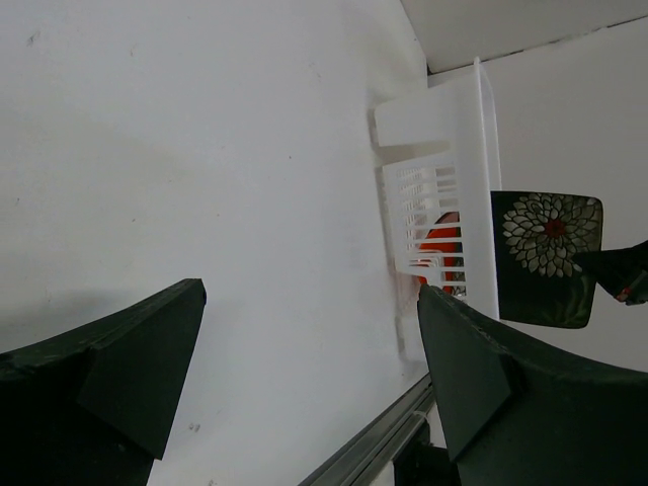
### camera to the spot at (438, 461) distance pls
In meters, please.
around 0.584 meters

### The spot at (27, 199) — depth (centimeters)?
around 16.0 centimeters

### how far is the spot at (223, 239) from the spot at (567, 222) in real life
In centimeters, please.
around 51.0 centimeters

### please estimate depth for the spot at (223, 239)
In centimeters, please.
around 26.5 centimeters

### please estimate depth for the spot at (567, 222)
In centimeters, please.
around 56.2 centimeters

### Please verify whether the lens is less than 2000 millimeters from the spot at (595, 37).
yep

